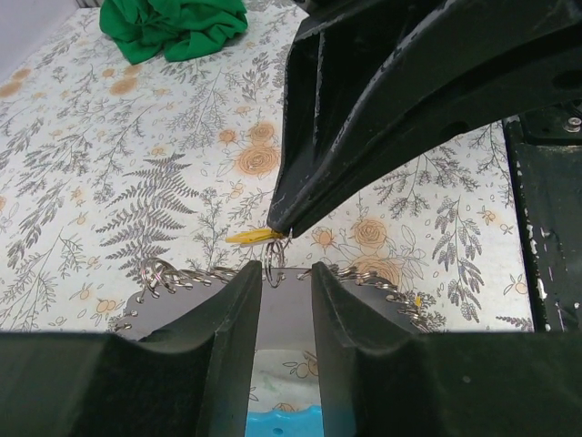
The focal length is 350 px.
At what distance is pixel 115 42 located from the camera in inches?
21.80

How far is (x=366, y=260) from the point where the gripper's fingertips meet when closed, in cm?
14.4

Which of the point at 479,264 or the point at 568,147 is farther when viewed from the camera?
the point at 568,147

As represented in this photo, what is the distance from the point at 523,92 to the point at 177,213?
0.978ft

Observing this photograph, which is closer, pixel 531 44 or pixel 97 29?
pixel 531 44

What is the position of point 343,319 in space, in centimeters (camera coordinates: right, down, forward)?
(1.2, 2.3, 8.6)

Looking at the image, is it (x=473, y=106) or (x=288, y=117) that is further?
(x=288, y=117)

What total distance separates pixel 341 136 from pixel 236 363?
75mm

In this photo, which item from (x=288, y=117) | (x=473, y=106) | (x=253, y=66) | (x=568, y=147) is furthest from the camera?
(x=253, y=66)

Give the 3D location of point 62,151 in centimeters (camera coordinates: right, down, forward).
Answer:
(-27.7, -8.6, 42.0)

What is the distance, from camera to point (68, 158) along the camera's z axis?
0.41 metres

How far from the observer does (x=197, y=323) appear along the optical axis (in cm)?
8.3

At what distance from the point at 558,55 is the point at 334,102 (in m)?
0.07

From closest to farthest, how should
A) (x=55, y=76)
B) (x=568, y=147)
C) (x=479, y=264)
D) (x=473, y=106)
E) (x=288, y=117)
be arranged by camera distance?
1. (x=473, y=106)
2. (x=288, y=117)
3. (x=479, y=264)
4. (x=568, y=147)
5. (x=55, y=76)

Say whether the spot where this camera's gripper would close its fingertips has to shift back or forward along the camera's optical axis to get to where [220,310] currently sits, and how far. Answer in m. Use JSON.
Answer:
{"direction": "back", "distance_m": 0.058}

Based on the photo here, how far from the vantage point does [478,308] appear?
0.804ft

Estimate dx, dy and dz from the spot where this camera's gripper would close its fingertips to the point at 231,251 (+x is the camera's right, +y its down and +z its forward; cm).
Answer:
(-4.9, 0.6, 15.4)

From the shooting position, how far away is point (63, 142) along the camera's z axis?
1.414 feet

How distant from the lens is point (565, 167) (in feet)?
0.98

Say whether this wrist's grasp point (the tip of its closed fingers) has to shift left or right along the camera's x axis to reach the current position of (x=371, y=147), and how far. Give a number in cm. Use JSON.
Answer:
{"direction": "right", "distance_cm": 3.0}

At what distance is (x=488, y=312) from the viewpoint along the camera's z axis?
24.2cm

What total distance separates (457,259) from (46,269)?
0.36m

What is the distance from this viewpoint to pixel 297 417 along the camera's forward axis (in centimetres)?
20.9

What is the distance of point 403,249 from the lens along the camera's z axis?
27.9cm

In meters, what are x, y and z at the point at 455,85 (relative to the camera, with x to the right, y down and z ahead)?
(0.047, -0.040, 0.101)

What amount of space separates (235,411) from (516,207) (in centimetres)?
29.4

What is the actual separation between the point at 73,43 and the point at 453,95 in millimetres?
690
